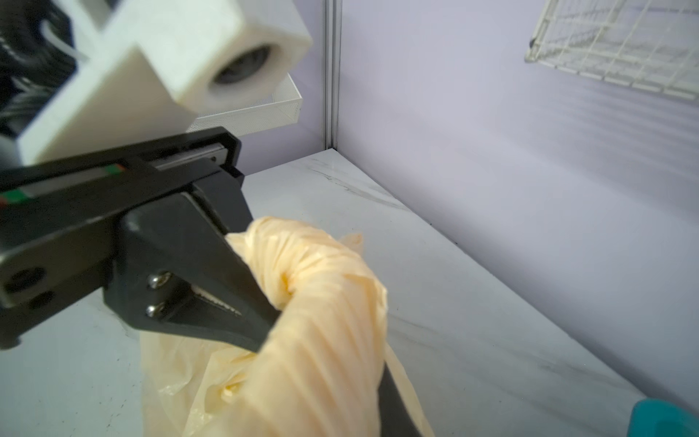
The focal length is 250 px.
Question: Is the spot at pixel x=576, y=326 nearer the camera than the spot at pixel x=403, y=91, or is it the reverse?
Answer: spot at pixel x=576, y=326

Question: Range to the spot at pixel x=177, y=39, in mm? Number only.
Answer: 51

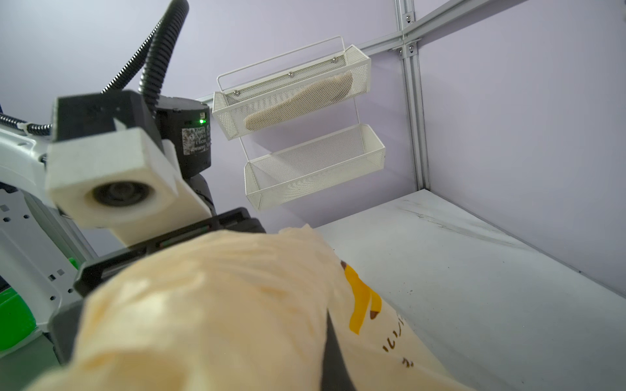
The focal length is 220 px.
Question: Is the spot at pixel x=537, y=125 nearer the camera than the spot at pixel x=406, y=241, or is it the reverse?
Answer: spot at pixel x=537, y=125

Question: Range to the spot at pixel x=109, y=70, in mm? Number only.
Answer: 512

